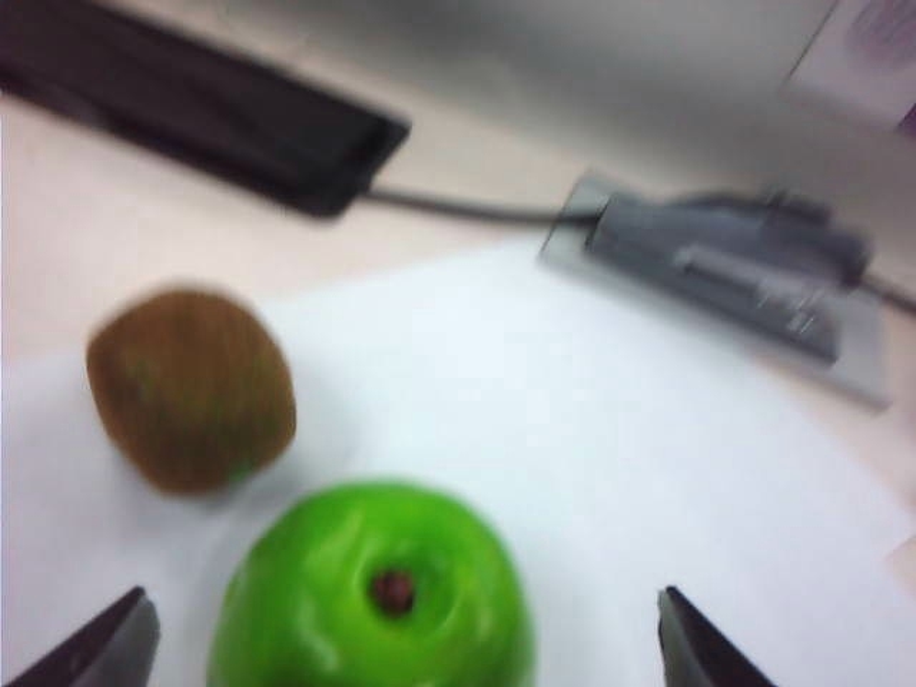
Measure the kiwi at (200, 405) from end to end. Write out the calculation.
Actual span ~ 6.5 cm
Opposite edges: (146, 296), (238, 480)
Span in the image = sqrt((238 - 146)**2 + (480 - 296)**2) = 206 px
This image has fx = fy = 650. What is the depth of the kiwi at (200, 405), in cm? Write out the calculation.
Depth = focal length * actual span / span in the image = 650 * 6.5 / 206 = 20.5 cm
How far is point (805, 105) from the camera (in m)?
0.347
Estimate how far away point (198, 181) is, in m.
0.316
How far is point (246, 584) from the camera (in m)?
0.142
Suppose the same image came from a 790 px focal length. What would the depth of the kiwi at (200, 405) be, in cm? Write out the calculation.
Depth = focal length * actual span / span in the image = 790 * 6.5 / 206 = 24.9 cm
